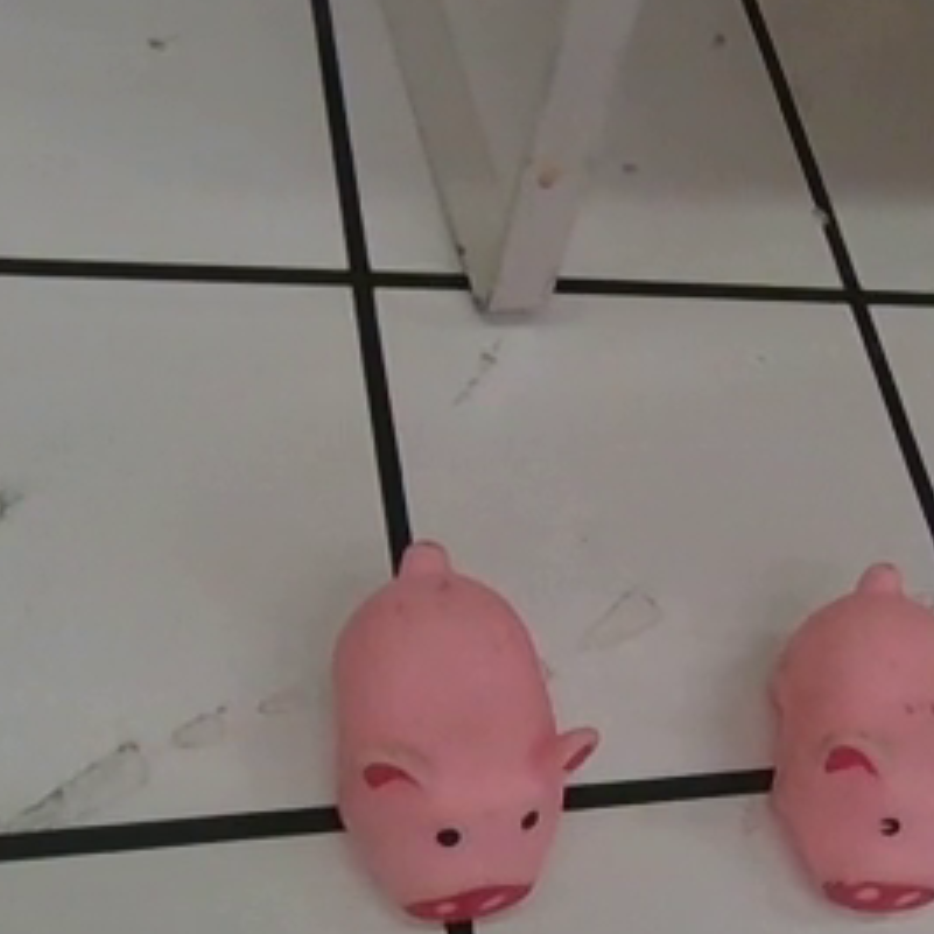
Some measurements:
[INFO] width across the pigs at pixel (x=453, y=743) (centimeters): 3.9
[INFO] the white shelf leg at pixel (x=589, y=57) z-depth (centimeters): 20.2
